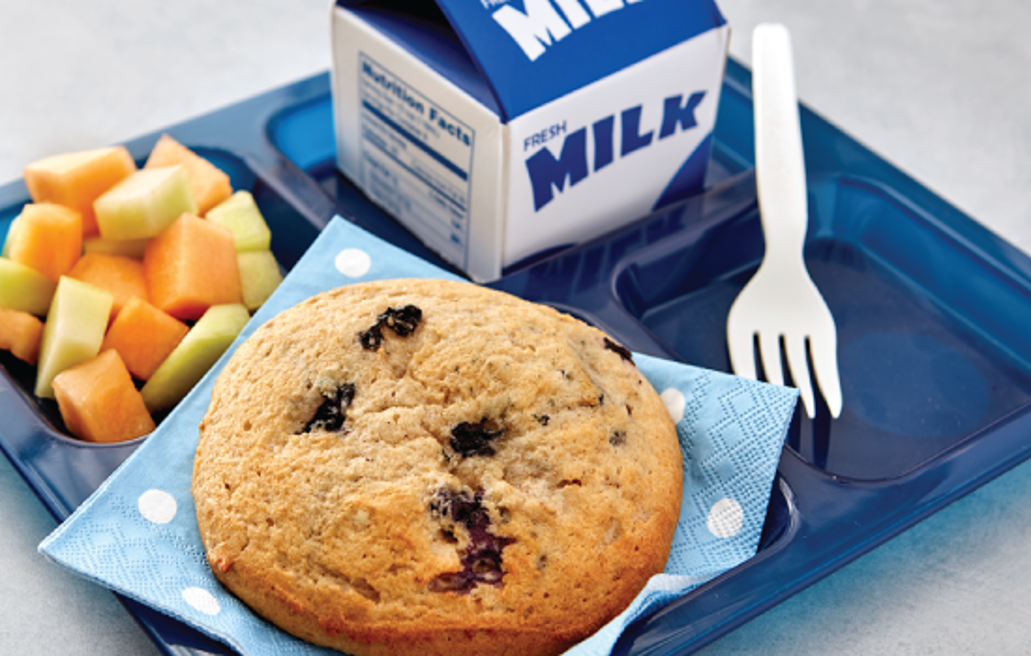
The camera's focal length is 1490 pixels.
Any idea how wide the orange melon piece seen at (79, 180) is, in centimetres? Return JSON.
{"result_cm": 2.8}
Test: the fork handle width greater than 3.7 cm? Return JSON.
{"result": false}
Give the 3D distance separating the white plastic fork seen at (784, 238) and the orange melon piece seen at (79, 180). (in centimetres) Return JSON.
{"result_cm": 23.4}
